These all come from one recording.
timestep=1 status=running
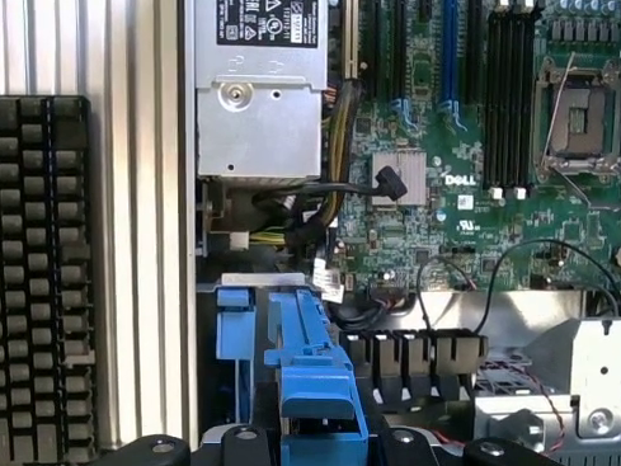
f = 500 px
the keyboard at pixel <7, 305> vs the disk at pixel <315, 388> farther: the keyboard
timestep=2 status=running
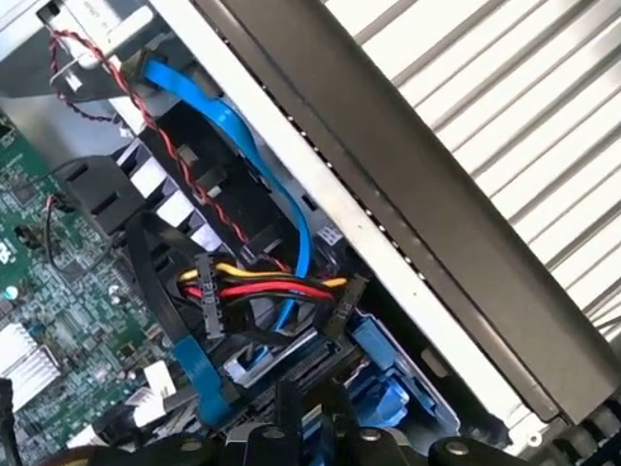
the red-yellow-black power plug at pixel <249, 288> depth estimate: 14 centimeters
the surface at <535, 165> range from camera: 36 centimeters
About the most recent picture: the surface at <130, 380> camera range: 30 centimeters
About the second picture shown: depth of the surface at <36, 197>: 31 centimeters
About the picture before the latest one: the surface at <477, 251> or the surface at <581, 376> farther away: the surface at <477, 251>
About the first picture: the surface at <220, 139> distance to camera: 25 centimeters
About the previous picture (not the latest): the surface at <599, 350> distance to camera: 36 centimeters
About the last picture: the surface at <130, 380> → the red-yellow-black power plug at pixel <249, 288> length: 21 centimeters
